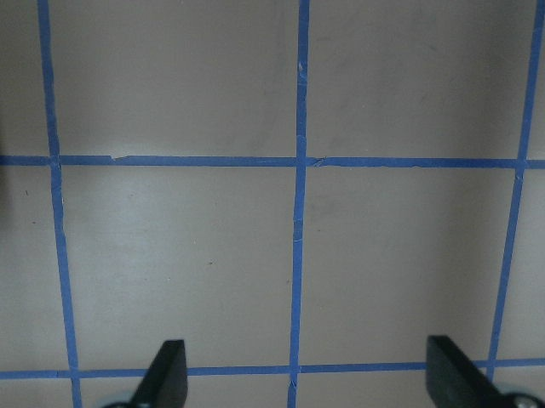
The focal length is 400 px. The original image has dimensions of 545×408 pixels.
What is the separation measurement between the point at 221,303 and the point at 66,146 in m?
0.236

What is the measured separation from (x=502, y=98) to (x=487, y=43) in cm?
5.9

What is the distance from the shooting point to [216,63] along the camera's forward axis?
40.0 centimetres

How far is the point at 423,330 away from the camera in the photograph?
47.4 centimetres

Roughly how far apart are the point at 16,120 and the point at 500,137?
50.8 centimetres

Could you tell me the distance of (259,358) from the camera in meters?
0.470

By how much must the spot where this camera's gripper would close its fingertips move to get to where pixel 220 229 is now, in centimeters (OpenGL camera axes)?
(-7.1, 3.0, -27.5)

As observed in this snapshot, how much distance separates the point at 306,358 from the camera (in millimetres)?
473

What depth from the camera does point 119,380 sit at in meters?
0.465

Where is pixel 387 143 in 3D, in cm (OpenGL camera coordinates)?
(12.2, 6.6, -42.6)

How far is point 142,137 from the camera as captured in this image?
41.0 centimetres

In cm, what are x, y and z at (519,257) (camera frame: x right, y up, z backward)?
(28.7, -6.3, -46.1)

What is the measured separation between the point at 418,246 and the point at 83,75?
0.400 meters

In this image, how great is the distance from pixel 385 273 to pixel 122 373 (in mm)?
328

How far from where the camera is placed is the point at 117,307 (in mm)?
446

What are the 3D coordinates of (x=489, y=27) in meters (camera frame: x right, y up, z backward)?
(0.222, 0.182, -0.406)

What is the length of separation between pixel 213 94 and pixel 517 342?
46.5 cm

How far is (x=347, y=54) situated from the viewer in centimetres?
40.5

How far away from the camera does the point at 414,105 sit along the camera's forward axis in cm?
41.9

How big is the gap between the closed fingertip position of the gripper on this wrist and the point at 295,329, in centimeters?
31.8

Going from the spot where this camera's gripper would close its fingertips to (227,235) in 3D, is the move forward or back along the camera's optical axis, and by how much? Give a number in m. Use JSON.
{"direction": "forward", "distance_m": 0.276}

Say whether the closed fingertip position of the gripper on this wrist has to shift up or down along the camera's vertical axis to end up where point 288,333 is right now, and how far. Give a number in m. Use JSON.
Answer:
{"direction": "down", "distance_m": 0.095}
